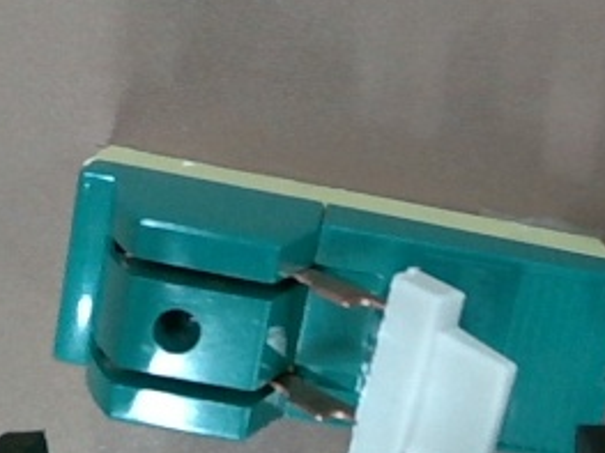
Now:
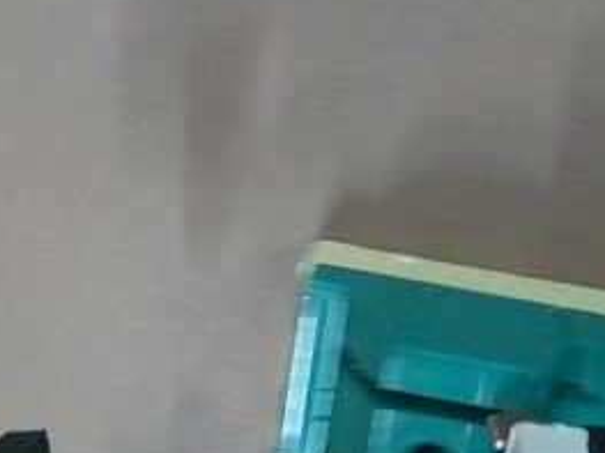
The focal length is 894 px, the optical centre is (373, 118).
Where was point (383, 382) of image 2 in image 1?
[134, 253]
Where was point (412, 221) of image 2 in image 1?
[199, 129]
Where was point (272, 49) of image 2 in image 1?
out of view
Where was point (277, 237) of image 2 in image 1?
[70, 143]
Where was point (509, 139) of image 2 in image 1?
[289, 51]
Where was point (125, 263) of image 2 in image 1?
out of view
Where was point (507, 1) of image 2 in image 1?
out of view
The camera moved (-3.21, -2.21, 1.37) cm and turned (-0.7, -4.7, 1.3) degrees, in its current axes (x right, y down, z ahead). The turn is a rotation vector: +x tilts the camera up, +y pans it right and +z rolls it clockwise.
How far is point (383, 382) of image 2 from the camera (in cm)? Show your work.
Same point in image 1: (134, 253)
Lens distortion: small
Corrected for the turn = (134, 253) rotated by (0.7, 4.7, -1.3) degrees = (214, 244)
Disparity in x = 214 - 383 = -169 px
Pixels from centre = 214 - 373 = -159 px
Depth = (focal length × move right - pixels from centre × move ahead) / disparity = (894 × (-3.21) - (-159) × 1.37) / (-169) = (-2869.74 - (-217.83)) / (-169) = -2651.91 / (-169) = 15.7 cm
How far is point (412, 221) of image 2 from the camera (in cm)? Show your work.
Same point in image 1: (199, 129)
Lens distortion: small
Corrected for the turn = (199, 129) rotated by (0.7, 4.7, -1.3) degrees = (274, 121)
Disparity in x = 274 - 412 = -138 px
Pixels from centre = 274 - 373 = -99 px
Depth = (focal length × move right - pixels from centre × move ahead) / disparity = (894 × (-3.21) - (-99) × 1.37) / (-138) = (-2869.74 - (-135.63)) / (-138) = -2734.11 / (-138) = 19.8 cm
